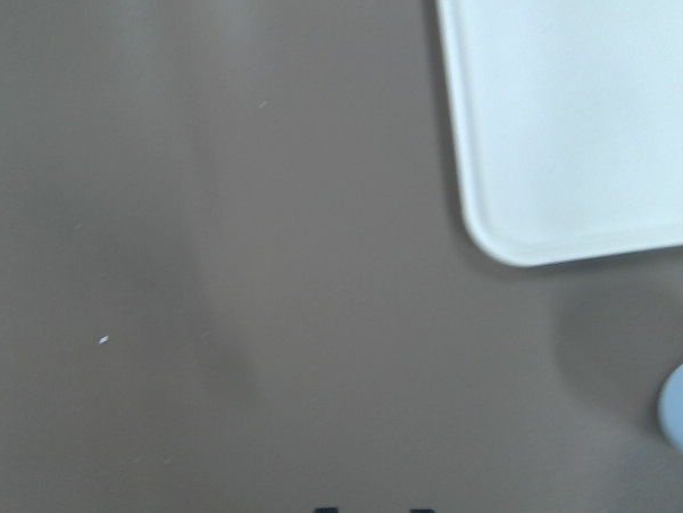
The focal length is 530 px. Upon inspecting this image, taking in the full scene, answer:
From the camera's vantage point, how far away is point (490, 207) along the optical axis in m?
0.300

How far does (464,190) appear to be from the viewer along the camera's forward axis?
0.965 feet

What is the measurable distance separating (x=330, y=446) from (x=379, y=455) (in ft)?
0.091

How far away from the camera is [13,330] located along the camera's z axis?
297 mm

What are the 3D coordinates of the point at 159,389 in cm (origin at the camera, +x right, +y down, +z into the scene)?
(-10.2, 7.4, 29.5)

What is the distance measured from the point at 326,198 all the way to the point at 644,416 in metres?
0.217

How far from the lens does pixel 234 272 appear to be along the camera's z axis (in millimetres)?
299

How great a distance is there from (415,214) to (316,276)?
6.7cm

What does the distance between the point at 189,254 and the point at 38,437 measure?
5.21 inches

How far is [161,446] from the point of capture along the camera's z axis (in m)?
0.293

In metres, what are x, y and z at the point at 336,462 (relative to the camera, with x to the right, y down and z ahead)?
(-0.003, 0.114, 0.294)

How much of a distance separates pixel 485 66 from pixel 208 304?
0.209 meters

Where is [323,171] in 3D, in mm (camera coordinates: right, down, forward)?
(-10, -49, 302)

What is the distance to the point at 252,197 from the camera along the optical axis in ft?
0.987

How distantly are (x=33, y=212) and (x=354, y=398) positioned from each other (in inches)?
8.29

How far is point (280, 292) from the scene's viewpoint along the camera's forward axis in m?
0.298

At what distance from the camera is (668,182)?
0.303m

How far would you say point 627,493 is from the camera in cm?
29.4
